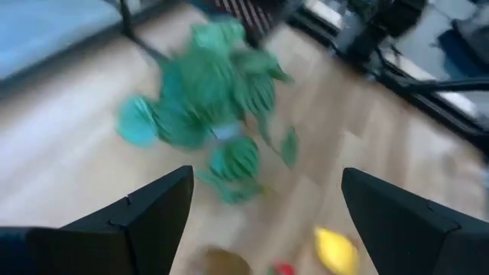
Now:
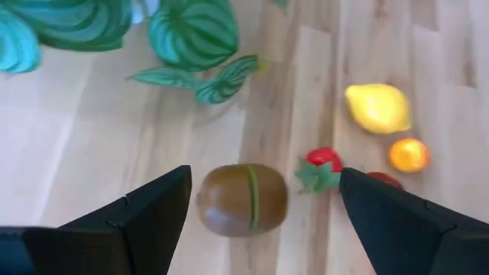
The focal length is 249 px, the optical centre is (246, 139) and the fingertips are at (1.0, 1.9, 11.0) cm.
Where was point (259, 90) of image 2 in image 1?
[260, 207]
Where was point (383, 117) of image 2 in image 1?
[338, 261]
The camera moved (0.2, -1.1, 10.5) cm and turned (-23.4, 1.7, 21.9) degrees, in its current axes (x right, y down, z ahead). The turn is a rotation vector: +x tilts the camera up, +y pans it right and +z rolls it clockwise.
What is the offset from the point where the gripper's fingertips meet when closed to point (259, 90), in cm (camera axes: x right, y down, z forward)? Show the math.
Same point in image 1: (260, 207)
Lens distortion: small
Corrected for the turn = (260, 207) rotated by (23.4, -1.7, -21.9) degrees = (257, 97)
Shift in y = 97 − 90 = 7 px, too small to triangulate
Estimated depth ≈ 23.0 cm
Right of the camera = (x − centre x) × depth / focal length = (259 − 246) × 23.0 / 249 = 1.2 cm
Down from the camera = (y − centre y) × depth / focal length = (90 − 139) × 23.0 / 249 = -4.5 cm
Offset = (right, down, depth) − fingertips = (1.2, -4.5, 23.0) − (1.0, 1.9, 11.0) = (0.2, -6.4, 12.0) cm
Between the fingers? no
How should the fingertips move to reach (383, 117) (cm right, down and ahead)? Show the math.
Same point in image 1: (338, 261)
Lens distortion: small
Corrected for the turn = (338, 261) rotated by (23.4, -1.7, -21.9) degrees = (340, 116)
Shift in x = 340 − 383 = -43 px
Pixels from centre = 340 − 246 = 94 px
Depth = (focal length × move right − pixels from centre × move ahead) / shift = (249 × 0.2 − 94 × 10.5) / (-43) = (49.8 − 987) / (-43) = -937.2 / (-43) = 21.8 cm
Right of the camera = (x − centre x) × depth / focal length = (383 − 246) × 21.8 / 249 = 12.0 cm
Down from the camera = (y − centre y) × depth / focal length = (117 − 139) × 21.8 / 249 = -1.9 cm
Offset = (right, down, depth) − fingertips = (12.0, -1.9, 21.8) − (1.0, 1.9, 11.0) = (11.0, -3.8, 10.8) cm
Between the fingers? no
